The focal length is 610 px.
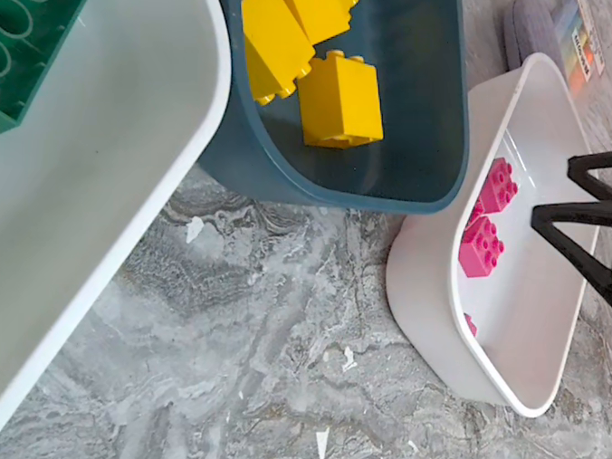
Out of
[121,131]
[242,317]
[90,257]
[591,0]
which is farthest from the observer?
[591,0]

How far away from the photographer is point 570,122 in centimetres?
48.7

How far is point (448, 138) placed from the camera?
0.360 metres

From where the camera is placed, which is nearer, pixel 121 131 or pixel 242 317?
pixel 121 131

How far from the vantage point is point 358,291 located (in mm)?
379

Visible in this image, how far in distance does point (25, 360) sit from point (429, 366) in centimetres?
28.1

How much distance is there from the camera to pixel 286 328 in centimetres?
34.0

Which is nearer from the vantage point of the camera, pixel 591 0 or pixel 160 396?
pixel 160 396

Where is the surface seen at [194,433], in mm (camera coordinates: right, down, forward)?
(-48, 89, 298)

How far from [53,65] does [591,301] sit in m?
0.555

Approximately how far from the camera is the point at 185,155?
0.767ft

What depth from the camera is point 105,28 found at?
0.915 ft

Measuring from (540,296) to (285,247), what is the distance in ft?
0.777

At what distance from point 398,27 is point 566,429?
0.397 metres

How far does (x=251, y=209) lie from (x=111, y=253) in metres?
0.127

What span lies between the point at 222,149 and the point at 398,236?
15.2 centimetres

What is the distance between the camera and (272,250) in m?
0.340

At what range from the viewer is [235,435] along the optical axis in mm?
312

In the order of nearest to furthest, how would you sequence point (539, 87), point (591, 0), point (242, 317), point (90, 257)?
1. point (90, 257)
2. point (242, 317)
3. point (539, 87)
4. point (591, 0)

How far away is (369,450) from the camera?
37.0 centimetres

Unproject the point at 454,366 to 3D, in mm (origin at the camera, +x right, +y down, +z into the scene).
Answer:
(98, 84, 384)

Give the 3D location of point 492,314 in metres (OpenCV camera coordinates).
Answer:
(0.152, 0.065, 0.474)
